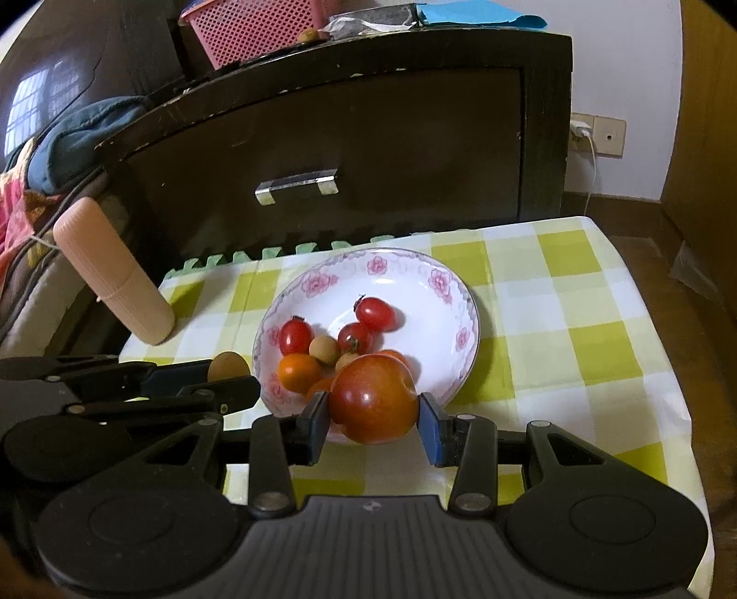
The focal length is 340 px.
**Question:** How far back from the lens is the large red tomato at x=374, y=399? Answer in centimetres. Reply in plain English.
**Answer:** The large red tomato at x=374, y=399 sits about 12.9 cm away.

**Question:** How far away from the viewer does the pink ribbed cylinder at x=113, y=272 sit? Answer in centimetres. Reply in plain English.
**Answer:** Approximately 27.2 cm.

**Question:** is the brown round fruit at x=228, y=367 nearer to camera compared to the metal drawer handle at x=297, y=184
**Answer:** yep

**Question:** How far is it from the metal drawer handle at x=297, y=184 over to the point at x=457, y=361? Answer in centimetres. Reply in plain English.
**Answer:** Around 23.1 cm.

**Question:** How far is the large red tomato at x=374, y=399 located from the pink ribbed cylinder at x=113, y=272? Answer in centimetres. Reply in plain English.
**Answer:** About 30.8 cm, straight-line.

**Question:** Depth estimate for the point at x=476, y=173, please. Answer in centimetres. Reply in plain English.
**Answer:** Looks like 30.6 cm.

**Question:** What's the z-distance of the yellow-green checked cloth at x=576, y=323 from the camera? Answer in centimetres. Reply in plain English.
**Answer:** I'd say 25.9 cm.

